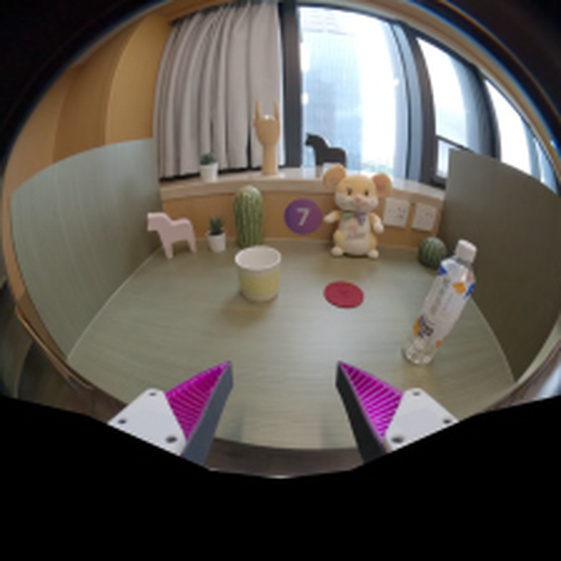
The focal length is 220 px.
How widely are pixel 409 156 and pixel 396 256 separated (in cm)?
89.9

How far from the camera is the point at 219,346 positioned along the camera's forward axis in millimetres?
355

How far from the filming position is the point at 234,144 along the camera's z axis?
0.780 meters

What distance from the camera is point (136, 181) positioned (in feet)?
1.655

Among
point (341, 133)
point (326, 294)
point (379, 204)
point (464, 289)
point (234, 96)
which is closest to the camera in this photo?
point (464, 289)

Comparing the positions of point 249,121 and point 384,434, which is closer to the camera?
point 384,434

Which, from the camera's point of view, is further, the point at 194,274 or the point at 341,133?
the point at 341,133

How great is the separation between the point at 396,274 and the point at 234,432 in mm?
532

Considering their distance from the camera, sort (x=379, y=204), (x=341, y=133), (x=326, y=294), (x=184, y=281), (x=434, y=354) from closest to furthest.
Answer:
(x=434, y=354) → (x=326, y=294) → (x=184, y=281) → (x=379, y=204) → (x=341, y=133)

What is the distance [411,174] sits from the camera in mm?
1028

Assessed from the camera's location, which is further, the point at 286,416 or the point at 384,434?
the point at 286,416

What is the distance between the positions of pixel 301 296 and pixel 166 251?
0.440m

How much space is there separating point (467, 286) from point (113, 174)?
0.777 metres

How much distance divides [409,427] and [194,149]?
41.06 inches

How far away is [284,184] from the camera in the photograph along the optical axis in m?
0.614

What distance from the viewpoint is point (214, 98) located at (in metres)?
0.659

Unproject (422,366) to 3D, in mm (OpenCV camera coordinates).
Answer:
(243, 150, 297)

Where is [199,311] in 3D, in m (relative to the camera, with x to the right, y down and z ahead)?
(-0.169, 0.066, 0.428)

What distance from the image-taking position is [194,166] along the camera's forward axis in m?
0.794

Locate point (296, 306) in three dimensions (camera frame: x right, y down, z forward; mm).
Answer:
(32, 54, 441)

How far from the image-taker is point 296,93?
30.96 inches

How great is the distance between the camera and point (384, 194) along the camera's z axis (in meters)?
0.525

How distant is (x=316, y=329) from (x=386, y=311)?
0.532 feet
